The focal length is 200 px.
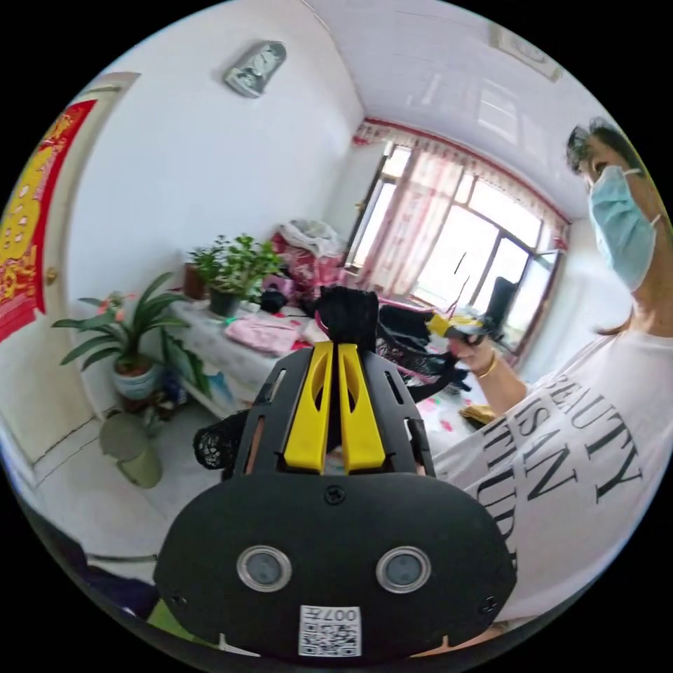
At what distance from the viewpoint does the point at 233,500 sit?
1.64 inches

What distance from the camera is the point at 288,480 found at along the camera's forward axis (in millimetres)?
49

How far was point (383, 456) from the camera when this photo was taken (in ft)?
0.205

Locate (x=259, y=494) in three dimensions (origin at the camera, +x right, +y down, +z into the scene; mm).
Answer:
(-23, 44, 44)

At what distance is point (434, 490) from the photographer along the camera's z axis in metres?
0.045

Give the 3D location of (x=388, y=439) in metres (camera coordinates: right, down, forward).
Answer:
(0.019, 0.037, 0.068)

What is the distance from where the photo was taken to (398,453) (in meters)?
0.063

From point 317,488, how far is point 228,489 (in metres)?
0.027

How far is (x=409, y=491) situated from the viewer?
0.046 metres

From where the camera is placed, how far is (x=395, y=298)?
2528mm

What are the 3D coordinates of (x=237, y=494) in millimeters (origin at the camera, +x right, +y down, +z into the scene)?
(-30, 45, 43)

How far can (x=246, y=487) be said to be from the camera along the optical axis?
46 mm

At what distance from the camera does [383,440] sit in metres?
0.068
